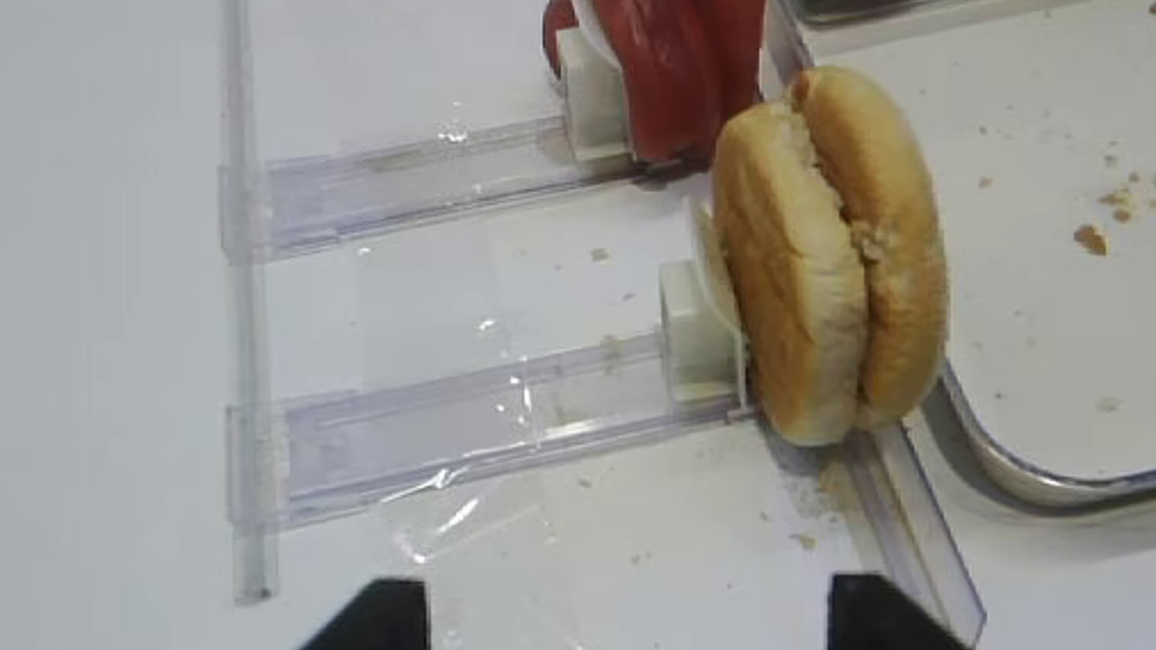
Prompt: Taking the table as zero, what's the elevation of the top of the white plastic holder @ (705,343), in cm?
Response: 5.8 centimeters

